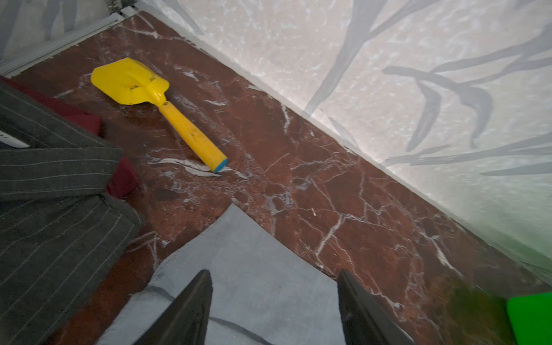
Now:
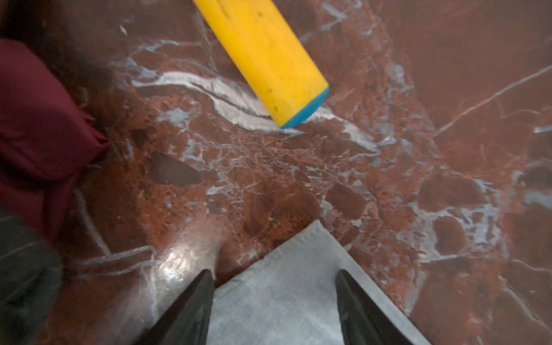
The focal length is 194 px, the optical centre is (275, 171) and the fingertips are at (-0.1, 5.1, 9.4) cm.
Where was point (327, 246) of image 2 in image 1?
[238, 212]
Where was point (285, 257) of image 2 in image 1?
[222, 220]
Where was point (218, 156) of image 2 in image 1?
[188, 186]
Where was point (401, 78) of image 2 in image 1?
[250, 157]
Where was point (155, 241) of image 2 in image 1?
[157, 227]
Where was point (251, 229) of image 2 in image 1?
[205, 213]
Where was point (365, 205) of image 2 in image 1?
[248, 197]
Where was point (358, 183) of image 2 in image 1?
[244, 190]
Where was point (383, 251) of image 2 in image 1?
[258, 213]
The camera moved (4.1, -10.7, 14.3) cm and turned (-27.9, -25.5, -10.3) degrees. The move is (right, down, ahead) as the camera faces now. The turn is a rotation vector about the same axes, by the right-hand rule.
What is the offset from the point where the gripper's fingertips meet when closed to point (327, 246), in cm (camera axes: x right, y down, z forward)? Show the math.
Match in image 1: (238, 212)
Lens distortion: small
Corrected for the turn = (238, 212) rotated by (27.9, 25.5, 10.3) degrees = (329, 115)
Disparity in y = 115 - 246 = -131 px
Pixels from centre = 115 - 171 = -56 px
Depth = (focal length * move down - pixels from centre * move ahead) / disparity = (194 * (-10.7) - (-56) * 14.3) / (-131) = (-2075.8 - (-800.8)) / (-131) = -1275 / (-131) = 9.7 cm
Right of the camera: about 2.6 cm
Down from the camera: about 3.5 cm
Offset = (right, down, depth) - fingertips = (2.6, 3.5, 9.7) - (-0.1, 5.1, 9.4) = (2.7, -1.6, 0.3) cm
Between the fingers? maybe
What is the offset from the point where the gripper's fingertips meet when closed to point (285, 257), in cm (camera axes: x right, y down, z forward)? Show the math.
Match in image 1: (222, 220)
Lens distortion: small
Corrected for the turn = (222, 220) rotated by (27.9, 25.5, 10.3) degrees = (312, 120)
Disparity in y = 120 - 257 = -137 px
Pixels from centre = 120 - 171 = -51 px
Depth = (focal length * move down - pixels from centre * move ahead) / disparity = (194 * (-10.7) - (-51) * 14.3) / (-137) = (-2075.8 - (-729.3)) / (-137) = -1346.5 / (-137) = 9.8 cm
Right of the camera: about 0.5 cm
Down from the camera: about 4.1 cm
Offset = (right, down, depth) - fingertips = (0.5, 4.1, 9.8) - (-0.1, 5.1, 9.4) = (0.6, -1.0, 0.4) cm
Between the fingers? maybe
